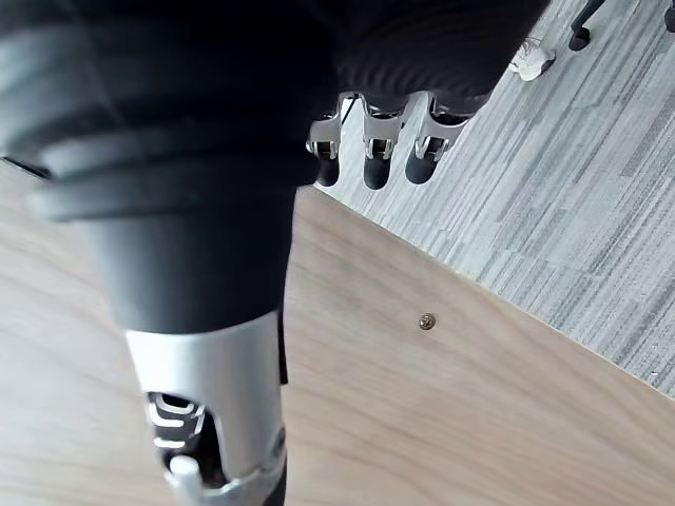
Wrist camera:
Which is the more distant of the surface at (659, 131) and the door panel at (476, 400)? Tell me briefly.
That's the surface at (659, 131).

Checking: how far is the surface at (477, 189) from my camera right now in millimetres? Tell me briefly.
Estimated at 1127 mm.

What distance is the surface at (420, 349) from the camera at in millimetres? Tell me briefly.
Looks like 218 mm.

